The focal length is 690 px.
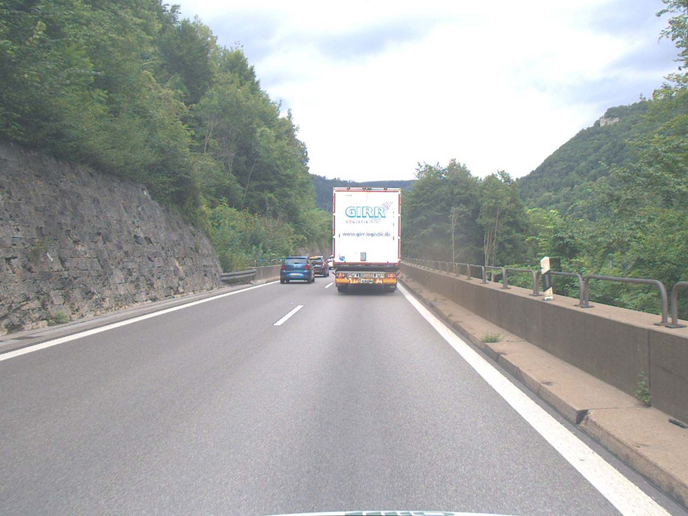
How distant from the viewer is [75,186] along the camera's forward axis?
18874 millimetres

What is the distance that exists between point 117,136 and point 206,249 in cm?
1108

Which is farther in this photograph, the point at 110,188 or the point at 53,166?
the point at 110,188

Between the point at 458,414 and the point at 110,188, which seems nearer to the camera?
the point at 458,414

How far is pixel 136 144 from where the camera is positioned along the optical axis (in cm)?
2306

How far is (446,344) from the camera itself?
1215 cm

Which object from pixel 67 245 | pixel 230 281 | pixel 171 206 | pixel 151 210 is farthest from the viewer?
pixel 230 281

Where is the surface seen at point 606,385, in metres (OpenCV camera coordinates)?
(2.84, 1.32, 7.45)

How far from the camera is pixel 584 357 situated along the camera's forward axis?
8.50m

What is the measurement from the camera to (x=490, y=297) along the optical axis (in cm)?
1479

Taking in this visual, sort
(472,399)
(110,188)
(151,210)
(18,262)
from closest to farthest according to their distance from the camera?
(472,399)
(18,262)
(110,188)
(151,210)

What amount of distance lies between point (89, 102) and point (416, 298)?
40.9 ft

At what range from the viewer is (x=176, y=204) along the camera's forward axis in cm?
2916

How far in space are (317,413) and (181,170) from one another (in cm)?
2296

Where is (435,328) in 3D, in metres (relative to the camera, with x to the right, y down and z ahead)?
(1.94, 1.43, 14.73)

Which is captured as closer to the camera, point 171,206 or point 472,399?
point 472,399

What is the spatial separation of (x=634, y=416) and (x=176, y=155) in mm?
24361

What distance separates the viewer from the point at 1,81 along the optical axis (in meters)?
15.1

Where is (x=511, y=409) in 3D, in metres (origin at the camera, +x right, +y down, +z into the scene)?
(1.71, 1.48, 7.05)

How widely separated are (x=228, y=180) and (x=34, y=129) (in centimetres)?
6067

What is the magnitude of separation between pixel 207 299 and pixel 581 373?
56.3 feet

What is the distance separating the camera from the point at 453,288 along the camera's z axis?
21.3 m

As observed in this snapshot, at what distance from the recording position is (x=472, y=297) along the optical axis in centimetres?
1735
